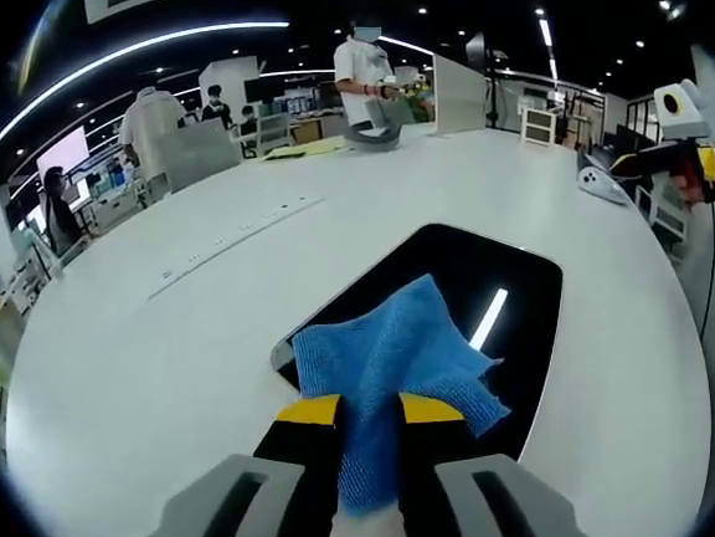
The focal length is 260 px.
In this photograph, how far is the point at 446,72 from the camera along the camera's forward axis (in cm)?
83.2

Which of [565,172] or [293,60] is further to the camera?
[293,60]

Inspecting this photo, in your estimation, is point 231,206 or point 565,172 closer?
point 231,206

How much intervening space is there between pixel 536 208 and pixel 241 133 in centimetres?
474.1

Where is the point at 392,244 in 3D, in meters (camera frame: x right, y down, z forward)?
(0.036, -0.025, 0.265)

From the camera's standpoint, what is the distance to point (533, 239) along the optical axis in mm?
255

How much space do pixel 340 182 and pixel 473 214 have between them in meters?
0.249

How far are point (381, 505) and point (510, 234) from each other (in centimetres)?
28.9

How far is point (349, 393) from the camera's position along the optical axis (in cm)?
11.4

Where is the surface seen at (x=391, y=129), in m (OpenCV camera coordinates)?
(0.098, -0.408, 0.693)

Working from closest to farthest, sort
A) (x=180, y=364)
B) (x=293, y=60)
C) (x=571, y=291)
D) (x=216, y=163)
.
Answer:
(x=180, y=364), (x=571, y=291), (x=216, y=163), (x=293, y=60)

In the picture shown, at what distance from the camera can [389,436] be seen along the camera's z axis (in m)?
0.096

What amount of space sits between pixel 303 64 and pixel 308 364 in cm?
712.8

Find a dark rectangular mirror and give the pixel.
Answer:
[515, 302]

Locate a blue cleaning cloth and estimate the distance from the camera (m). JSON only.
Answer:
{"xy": [395, 362], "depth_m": 0.126}

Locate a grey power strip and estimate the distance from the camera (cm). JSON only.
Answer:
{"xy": [230, 240], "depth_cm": 31.6}

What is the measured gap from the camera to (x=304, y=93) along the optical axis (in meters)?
5.124

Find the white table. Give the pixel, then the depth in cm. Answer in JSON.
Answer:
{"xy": [174, 337], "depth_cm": 18.3}

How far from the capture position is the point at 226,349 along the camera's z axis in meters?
0.172

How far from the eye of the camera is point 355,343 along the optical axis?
0.133m

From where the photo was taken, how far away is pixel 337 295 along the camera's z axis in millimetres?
210
